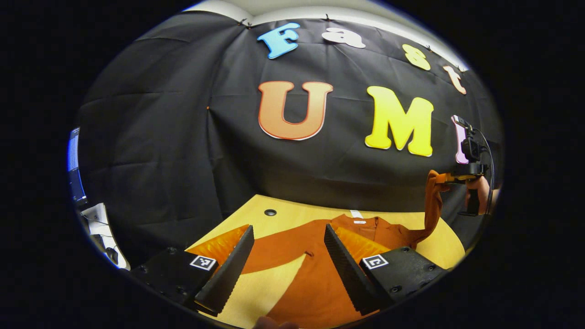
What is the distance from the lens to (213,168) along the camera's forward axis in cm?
57.7

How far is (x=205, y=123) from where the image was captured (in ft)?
1.687

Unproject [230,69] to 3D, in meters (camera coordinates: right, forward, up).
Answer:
(-0.272, 0.472, 0.498)

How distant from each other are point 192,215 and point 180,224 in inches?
4.21

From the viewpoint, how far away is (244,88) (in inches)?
20.51

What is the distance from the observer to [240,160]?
2.032ft

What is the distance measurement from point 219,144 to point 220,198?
0.284m

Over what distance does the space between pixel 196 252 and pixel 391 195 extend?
25.43 inches

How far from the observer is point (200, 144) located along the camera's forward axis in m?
0.517

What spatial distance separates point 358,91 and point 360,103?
6.1 centimetres

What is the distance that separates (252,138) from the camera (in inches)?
22.65

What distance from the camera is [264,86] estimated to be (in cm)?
52.6

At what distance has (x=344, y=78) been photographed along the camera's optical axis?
1.543ft

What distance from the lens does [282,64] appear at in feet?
1.610

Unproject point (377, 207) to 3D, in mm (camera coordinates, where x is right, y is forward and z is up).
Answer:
(361, 517, -189)

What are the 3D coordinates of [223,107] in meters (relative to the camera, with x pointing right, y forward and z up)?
(-0.286, 0.522, 0.290)

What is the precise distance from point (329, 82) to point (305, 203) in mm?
592

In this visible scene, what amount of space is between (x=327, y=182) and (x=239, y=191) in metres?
0.402
